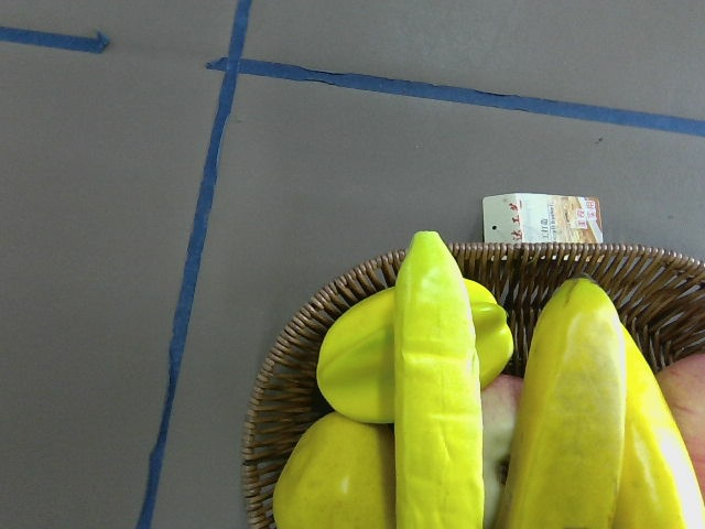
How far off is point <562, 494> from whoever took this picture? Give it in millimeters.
about 203 millimeters
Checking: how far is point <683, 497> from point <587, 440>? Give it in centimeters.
about 5 centimeters
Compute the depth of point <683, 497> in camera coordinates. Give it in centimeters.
about 21 centimeters
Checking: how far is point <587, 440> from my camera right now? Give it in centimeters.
about 21 centimeters
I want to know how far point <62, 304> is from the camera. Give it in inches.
about 13 inches
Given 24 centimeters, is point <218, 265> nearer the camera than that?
no
